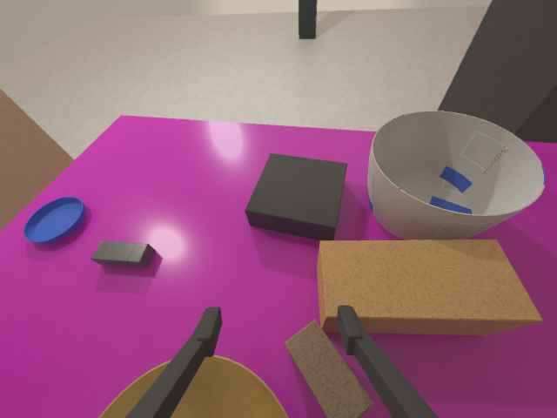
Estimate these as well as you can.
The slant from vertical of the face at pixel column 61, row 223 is 90°.
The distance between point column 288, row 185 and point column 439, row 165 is 19.6 cm.
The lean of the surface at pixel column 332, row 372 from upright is 90°.
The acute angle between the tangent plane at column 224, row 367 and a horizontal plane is 53°.
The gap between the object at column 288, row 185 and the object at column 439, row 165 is 2.5 cm.
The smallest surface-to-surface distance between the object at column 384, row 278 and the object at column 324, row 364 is 0.8 cm.
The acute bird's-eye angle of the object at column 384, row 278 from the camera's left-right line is 2°.
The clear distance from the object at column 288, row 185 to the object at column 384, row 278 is 2.9 cm.
